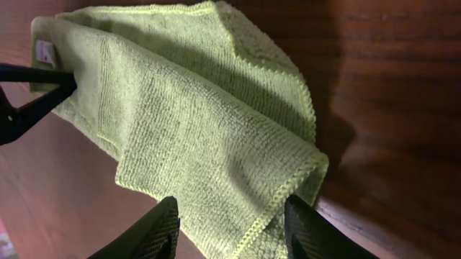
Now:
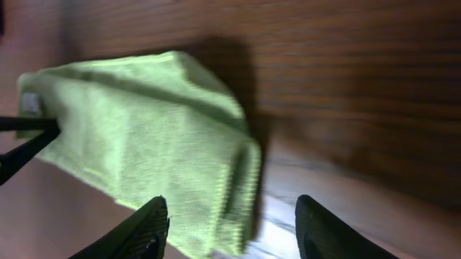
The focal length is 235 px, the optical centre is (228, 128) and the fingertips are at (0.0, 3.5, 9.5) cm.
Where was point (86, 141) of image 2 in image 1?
[101, 103]
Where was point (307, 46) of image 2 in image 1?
out of view
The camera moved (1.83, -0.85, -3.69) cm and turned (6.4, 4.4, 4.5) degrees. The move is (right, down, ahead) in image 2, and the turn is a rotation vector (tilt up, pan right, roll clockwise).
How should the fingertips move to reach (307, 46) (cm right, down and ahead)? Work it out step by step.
Same point in image 1: out of view, so can't triangulate
Depth ≈ 11.6 cm
Right of the camera = (x - centre x) * depth / focal length = (307 - 228) * 11.6 / 235 = 3.9 cm
Down from the camera = (y - centre y) * depth / focal length = (46 - 128) * 11.6 / 235 = -4.0 cm
From the fingertips = (right, down, depth) - fingertips = (3.9, -4.0, 11.6) - (0.0, 3.5, 9.5) = (3.9, -7.5, 2.1) cm
Between the fingers? no
